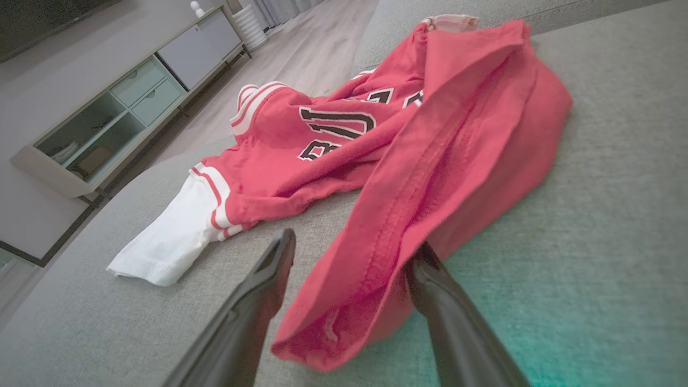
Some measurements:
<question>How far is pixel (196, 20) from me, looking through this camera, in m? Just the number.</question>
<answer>2.064</answer>
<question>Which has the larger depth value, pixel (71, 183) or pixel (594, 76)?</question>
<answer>pixel (71, 183)</answer>
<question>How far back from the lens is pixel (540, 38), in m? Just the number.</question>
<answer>0.199</answer>
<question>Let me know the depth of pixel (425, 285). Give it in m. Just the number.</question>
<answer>0.080</answer>
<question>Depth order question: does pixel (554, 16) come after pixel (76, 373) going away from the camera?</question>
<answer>yes</answer>
